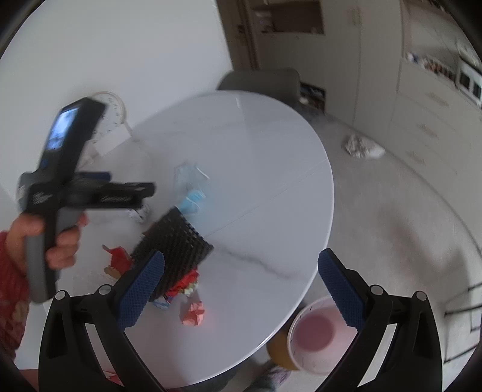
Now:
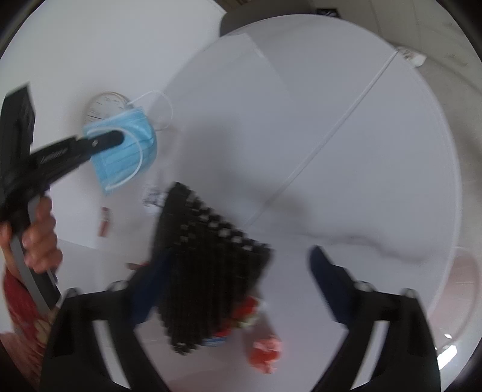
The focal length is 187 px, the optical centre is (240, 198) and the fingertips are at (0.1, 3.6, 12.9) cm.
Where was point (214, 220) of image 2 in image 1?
[191, 229]
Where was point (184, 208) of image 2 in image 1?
[178, 219]
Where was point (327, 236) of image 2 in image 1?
[238, 255]
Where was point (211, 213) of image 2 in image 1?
[190, 226]
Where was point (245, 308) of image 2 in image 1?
[191, 277]
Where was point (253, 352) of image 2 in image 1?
[188, 311]
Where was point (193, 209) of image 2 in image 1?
[182, 221]
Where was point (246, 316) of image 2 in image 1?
[190, 284]
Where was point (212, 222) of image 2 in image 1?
[190, 229]
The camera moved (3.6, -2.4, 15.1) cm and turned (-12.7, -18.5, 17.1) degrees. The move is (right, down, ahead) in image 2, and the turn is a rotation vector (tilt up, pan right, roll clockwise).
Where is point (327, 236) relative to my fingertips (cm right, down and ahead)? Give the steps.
Match in image 1: (238, 255)
Lens distortion: small
Corrected for the turn = (238, 255) rotated by (12.7, 18.5, -17.1) degrees = (310, 203)
Parallax in y = 203 - 236 = -33 px
Pixels from centre = 203 - 198 = 5 px
Depth = (focal length · move down - pixels from centre · move ahead) / parallax = (187 · (-2.4) - 5 · 15.1) / (-33) = (-448.8 - 75.5) / (-33) = -524.3 / (-33) = 15.9 cm
Right of the camera ≈ 8.2 cm
Down from the camera ≈ 3.6 cm
From the fingertips = (right, down, depth) - fingertips = (8.2, 3.6, 15.9) - (0.1, 3.6, 12.9) = (8.1, 0.0, 3.0) cm
Between the fingers? no
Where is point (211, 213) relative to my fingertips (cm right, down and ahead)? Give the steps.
Match in image 1: (190, 226)
Lens distortion: too large to triangulate
Estimated depth ≈ 11.9 cm
Right of the camera = (x - centre x) · depth / focal length = (211 - 240) · 11.9 / 187 = -1.8 cm
Down from the camera = (y - centre y) · depth / focal length = (213 - 198) · 11.9 / 187 = 1.0 cm
From the fingertips = (right, down, depth) - fingertips = (-1.8, 1.0, 11.9) - (0.1, 3.6, 12.9) = (-1.9, -2.6, -1.0) cm
Between the fingers? no
